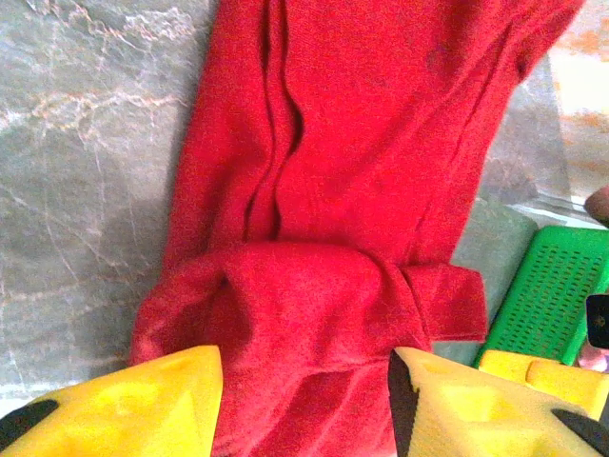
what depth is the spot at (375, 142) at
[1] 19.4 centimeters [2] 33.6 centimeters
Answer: 1
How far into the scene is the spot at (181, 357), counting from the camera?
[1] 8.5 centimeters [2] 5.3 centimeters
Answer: 1
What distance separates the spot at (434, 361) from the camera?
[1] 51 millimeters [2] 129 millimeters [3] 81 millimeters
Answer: 3
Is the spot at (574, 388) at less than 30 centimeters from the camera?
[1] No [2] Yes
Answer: 2
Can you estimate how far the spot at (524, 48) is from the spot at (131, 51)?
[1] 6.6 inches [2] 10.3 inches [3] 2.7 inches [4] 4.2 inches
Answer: 2
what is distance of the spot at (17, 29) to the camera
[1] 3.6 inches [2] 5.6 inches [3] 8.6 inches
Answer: 1
